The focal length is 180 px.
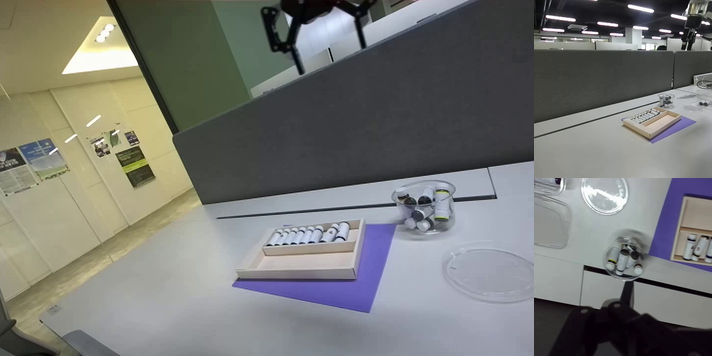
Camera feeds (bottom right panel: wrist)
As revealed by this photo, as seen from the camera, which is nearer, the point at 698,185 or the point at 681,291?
the point at 698,185

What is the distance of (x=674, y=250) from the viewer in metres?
0.51

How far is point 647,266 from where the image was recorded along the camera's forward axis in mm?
585

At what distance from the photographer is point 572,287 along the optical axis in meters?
0.66

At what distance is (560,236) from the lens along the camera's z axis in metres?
0.57

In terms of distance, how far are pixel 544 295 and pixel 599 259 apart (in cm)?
25.0

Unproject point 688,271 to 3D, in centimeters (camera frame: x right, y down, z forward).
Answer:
(21.1, 1.5, 57.4)

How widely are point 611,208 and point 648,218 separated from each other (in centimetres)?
10.2

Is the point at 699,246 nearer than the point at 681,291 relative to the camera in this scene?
Yes

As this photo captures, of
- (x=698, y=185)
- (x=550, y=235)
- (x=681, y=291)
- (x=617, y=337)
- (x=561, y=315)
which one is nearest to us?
(x=617, y=337)

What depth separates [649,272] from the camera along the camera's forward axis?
0.59 metres

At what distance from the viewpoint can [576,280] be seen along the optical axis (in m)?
0.64

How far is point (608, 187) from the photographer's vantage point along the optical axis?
1.582 feet

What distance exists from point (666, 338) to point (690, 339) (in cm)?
1.2

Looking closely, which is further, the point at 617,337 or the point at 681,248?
the point at 681,248

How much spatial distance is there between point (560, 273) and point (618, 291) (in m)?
0.20

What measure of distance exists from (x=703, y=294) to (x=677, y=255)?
194mm

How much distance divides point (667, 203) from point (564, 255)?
0.35m

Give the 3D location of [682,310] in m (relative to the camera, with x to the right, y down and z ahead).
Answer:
(0.219, 0.163, 0.661)

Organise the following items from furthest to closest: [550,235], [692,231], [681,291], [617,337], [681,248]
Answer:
[681,291] → [550,235] → [681,248] → [692,231] → [617,337]

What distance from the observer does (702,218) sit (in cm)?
48.3

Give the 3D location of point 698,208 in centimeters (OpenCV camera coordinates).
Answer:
(20.2, -15.7, 47.2)

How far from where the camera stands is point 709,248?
0.50 metres
